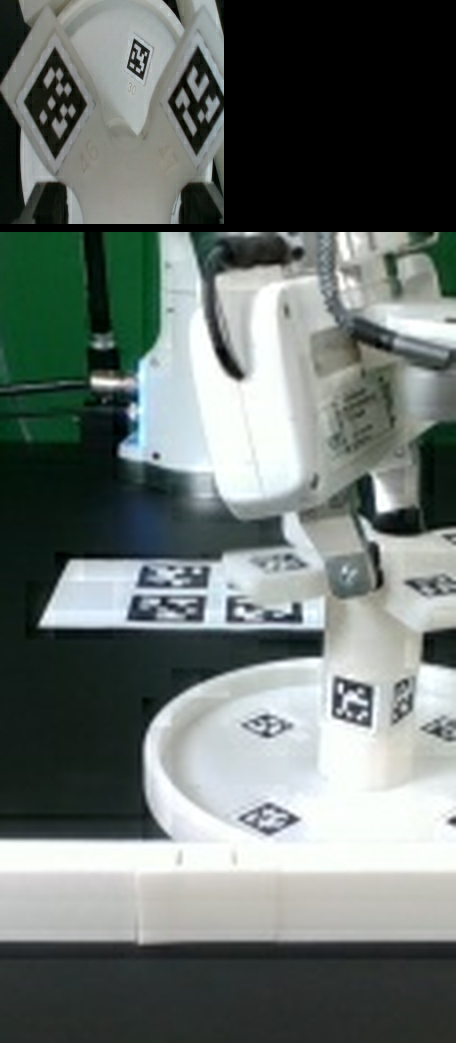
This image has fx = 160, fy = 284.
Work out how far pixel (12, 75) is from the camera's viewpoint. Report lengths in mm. It's roughly 68 millimeters from the lens.
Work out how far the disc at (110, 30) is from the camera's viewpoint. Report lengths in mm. It's roughly 175 millimeters from the lens.
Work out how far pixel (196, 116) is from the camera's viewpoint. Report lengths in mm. It's roughly 73 millimeters from the lens.
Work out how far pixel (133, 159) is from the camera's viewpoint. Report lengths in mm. It's roughly 72 millimeters from the lens.
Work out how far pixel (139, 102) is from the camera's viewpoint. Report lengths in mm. It's roughly 179 millimeters from the lens.
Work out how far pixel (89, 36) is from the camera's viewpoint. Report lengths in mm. It's roughly 175 millimeters from the lens.
